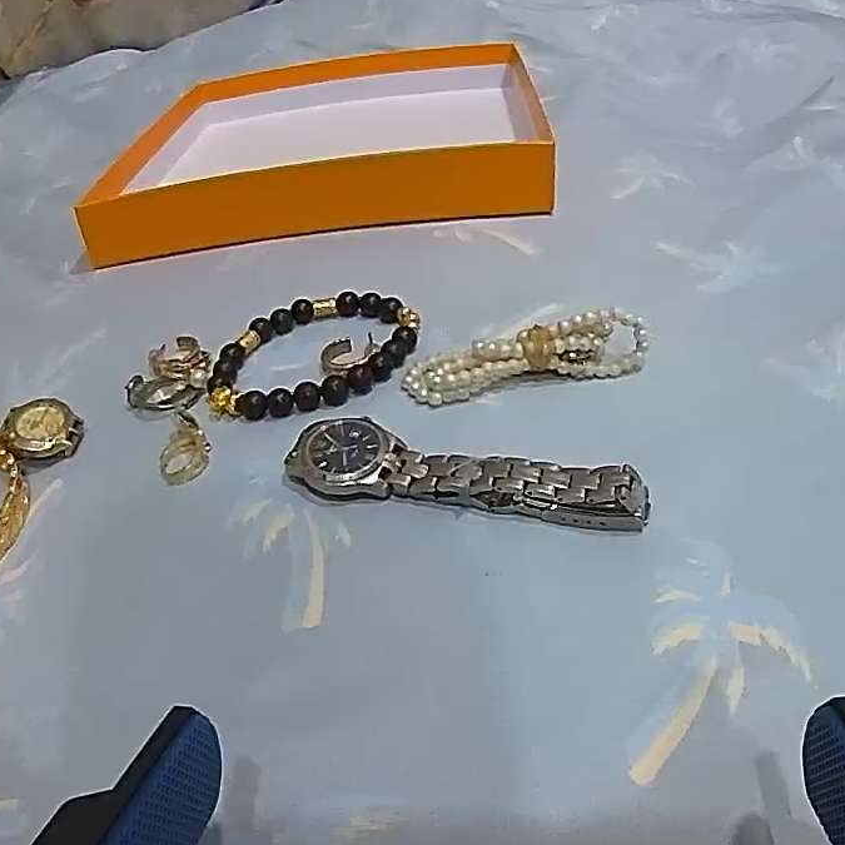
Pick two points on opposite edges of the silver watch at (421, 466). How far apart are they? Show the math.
Real size ≈ 9.0 cm
Edges: (289, 452), (647, 492)
Size in the image = √((647 - 289)² + (492 - 452)²) = 360 px
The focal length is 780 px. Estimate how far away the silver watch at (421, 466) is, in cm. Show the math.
Distance = focal length · real size / size in the image = 780 · 9.0 / 360 = 19.5 cm
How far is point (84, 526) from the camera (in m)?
0.19
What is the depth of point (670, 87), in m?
0.43
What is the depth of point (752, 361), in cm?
22.6
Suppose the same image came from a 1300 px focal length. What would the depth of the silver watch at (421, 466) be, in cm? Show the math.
Distance = focal length · real size / size in the image = 1300 · 9.0 / 360 = 32.5 cm
